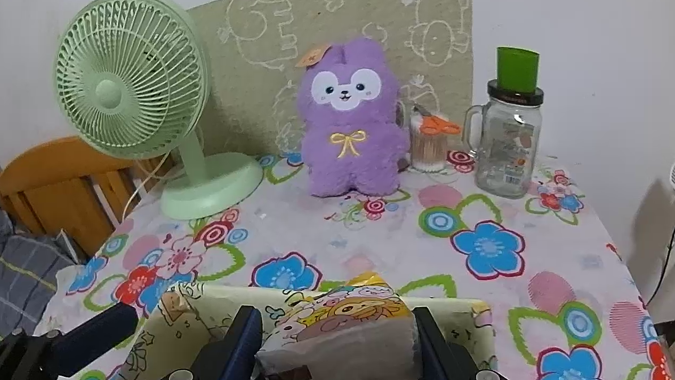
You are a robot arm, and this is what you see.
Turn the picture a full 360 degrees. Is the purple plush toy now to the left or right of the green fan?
Right.
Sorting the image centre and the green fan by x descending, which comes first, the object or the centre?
The centre.
